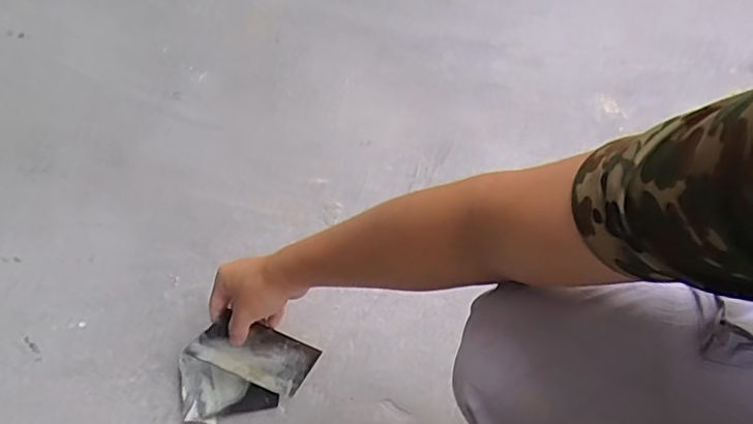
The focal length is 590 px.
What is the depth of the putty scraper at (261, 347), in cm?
65.7
